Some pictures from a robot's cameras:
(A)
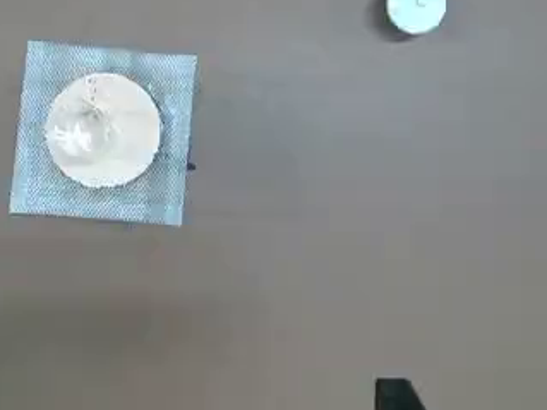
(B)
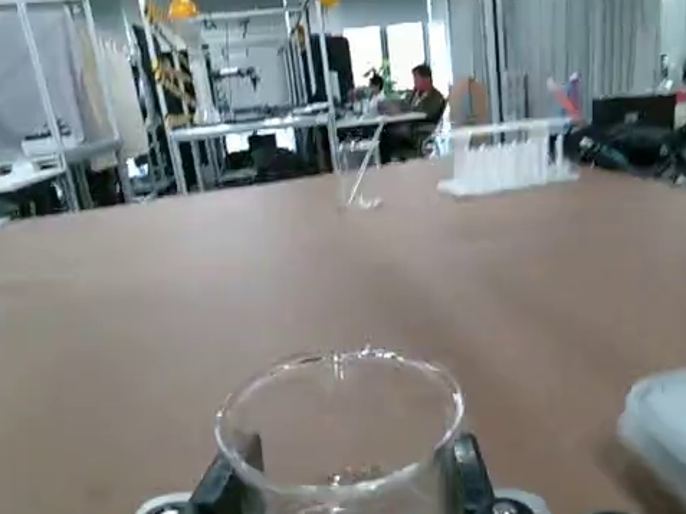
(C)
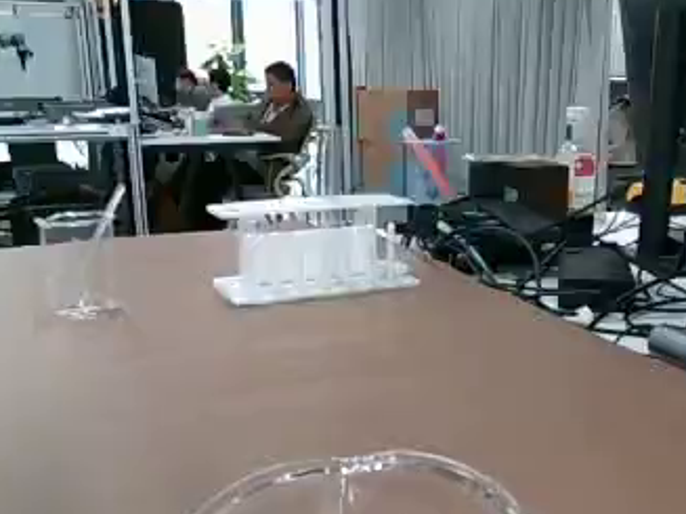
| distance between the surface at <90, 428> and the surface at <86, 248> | 13 inches. |
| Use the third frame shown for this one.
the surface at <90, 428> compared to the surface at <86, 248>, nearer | The surface at <90, 428>. |
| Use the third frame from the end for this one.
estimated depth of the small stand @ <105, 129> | 18 inches. |
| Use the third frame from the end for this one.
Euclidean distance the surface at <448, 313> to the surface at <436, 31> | 10 inches. |
